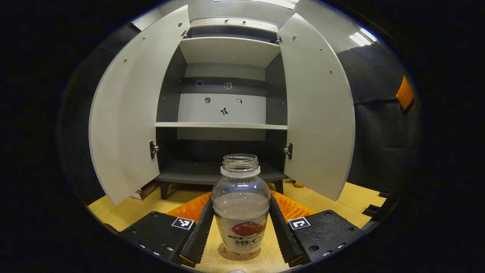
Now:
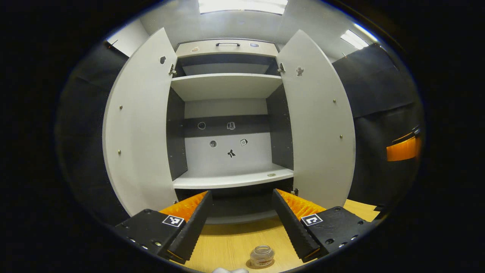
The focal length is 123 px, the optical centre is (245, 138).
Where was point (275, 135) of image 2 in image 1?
[271, 100]
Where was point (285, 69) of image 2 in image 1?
[282, 39]
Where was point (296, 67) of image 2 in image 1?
[291, 36]
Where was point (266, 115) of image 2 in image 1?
[263, 81]
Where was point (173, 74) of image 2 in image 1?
[184, 36]
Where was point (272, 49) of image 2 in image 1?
[274, 28]
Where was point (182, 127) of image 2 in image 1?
[180, 83]
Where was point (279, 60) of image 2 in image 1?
[278, 34]
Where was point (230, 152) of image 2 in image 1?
[223, 110]
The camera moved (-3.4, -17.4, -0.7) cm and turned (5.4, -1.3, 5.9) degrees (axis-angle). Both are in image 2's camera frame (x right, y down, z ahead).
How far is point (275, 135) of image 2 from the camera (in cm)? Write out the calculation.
Match in image 1: (271, 100)
Lens distortion: too large to triangulate
Depth by eye ≈ 60.4 cm
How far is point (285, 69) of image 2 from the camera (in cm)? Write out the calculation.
Match in image 1: (282, 39)
Lens distortion: too large to triangulate
Depth by eye ≈ 40.0 cm
